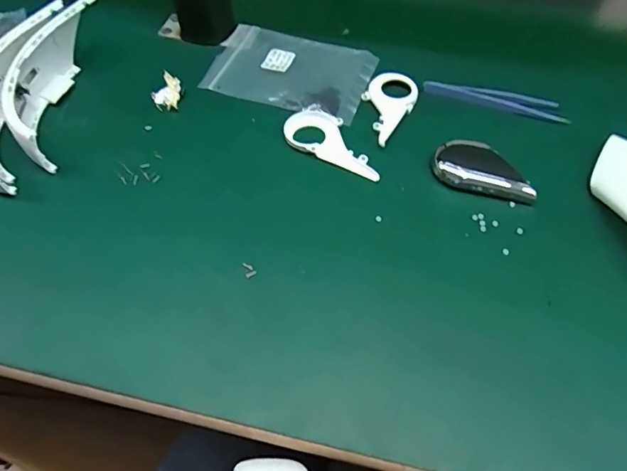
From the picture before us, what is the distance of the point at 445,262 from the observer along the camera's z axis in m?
0.344

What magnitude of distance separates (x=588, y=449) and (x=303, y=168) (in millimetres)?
268

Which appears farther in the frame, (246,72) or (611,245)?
(246,72)

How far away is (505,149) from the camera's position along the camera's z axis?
1.319 ft

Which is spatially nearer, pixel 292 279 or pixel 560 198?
pixel 292 279

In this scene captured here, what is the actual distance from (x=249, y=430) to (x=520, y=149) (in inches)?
12.21

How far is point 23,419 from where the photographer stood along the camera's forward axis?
63.0 cm

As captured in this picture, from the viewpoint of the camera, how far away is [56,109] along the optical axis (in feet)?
1.399

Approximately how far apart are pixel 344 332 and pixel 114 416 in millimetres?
495

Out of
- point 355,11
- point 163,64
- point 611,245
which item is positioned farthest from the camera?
point 355,11

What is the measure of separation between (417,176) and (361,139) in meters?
0.058

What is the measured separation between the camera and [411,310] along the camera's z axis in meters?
0.319

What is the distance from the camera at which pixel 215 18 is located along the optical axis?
0.471 m

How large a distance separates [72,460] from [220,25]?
1.929 ft

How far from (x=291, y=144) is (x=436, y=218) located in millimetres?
134

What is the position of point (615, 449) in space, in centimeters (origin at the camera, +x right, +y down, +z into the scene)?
(17.5, 12.4, 27.6)

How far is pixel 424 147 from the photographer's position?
400mm

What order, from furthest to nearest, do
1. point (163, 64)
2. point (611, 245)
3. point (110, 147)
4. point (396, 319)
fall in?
point (163, 64) → point (110, 147) → point (611, 245) → point (396, 319)

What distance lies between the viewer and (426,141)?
1.325 ft

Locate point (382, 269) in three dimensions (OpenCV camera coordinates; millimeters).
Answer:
(49, 24, 337)

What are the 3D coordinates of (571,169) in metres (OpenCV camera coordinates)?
(0.211, -0.054, 0.388)

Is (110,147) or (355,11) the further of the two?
(355,11)

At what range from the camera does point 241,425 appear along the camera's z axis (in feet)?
0.903
